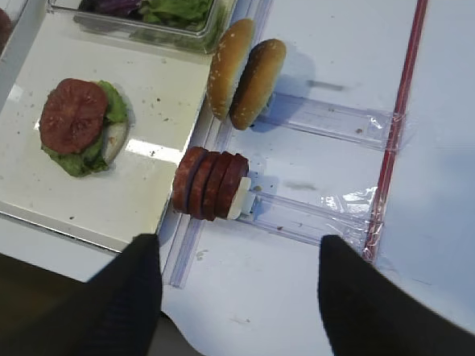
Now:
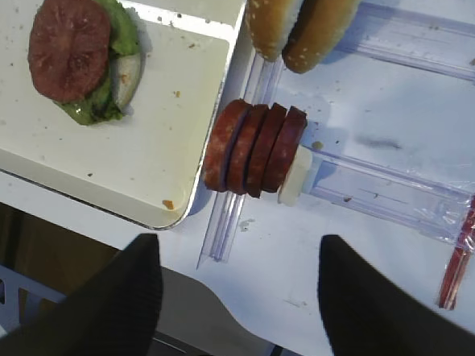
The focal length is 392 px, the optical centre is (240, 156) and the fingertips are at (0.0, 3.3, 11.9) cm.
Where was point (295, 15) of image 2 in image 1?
[237, 83]
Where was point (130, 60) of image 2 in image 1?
[119, 127]
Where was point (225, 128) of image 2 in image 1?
[189, 158]
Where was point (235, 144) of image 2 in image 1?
[196, 172]
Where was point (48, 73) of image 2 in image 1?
[55, 132]
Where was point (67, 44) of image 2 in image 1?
[72, 112]
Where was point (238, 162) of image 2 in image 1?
[198, 186]
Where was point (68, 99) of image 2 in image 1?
[67, 151]
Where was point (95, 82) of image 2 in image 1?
[89, 140]
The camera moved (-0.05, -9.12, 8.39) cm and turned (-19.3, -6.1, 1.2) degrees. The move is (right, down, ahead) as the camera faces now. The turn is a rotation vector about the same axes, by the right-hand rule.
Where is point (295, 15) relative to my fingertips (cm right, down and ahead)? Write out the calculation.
In image 1: (237, 83)
Lens distortion: small
With the camera's turn undone = (237, 83) rotated by (19.3, 6.1, -1.2) degrees = (278, -70)
Shift in y = -70 - 15 = -85 px
Pixels from centre = -70 - 156 = -226 px
Depth = (focal length · move down - pixels from centre · move ahead) / shift = (392 · (-9.12) - (-226) · 8.39) / (-85) = (-3575.04 - (-1896.14)) / (-85) = -1678.9 / (-85) = 19.8 cm
Right of the camera = (x - centre x) · depth / focal length = (295 - 240) · 19.8 / 392 = 2.8 cm
Down from the camera = (y - centre y) · depth / focal length = (15 - 156) · 19.8 / 392 = -7.1 cm
Offset = (right, down, depth) - fingertips = (2.8, -7.1, 19.8) - (0.0, 3.3, 11.9) = (2.8, -10.4, 7.9) cm
Between the fingers? no
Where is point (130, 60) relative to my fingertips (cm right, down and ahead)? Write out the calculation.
In image 1: (119, 127)
Lens distortion: small
With the camera's turn undone = (119, 127) rotated by (19.3, 6.1, -1.2) degrees = (154, -10)
Shift in y = -10 - 60 = -70 px
Pixels from centre = -10 - 156 = -166 px
Depth = (focal length · move down - pixels from centre · move ahead) / shift = (392 · (-9.12) - (-166) · 8.39) / (-70) = (-3575.04 - (-1392.74)) / (-70) = -2182.3 / (-70) = 31.2 cm
Right of the camera = (x - centre x) · depth / focal length = (130 - 240) · 31.2 / 392 = -8.8 cm
Down from the camera = (y - centre y) · depth / focal length = (60 - 156) · 31.2 / 392 = -7.6 cm
Offset = (right, down, depth) - fingertips = (-8.8, -7.6, 31.2) - (0.0, 3.3, 11.9) = (-8.8, -10.9, 19.3) cm
Between the fingers? no
